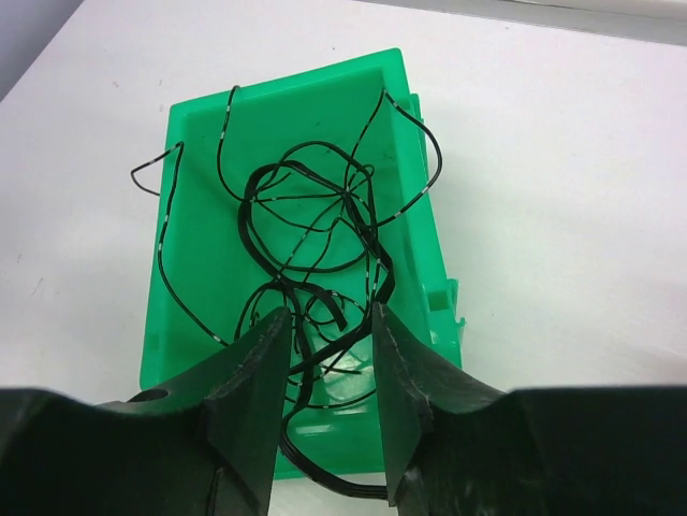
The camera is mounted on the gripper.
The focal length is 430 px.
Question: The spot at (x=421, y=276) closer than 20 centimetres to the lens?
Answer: yes

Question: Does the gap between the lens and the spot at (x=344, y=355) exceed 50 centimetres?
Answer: no

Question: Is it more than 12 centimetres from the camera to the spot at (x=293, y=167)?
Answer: yes

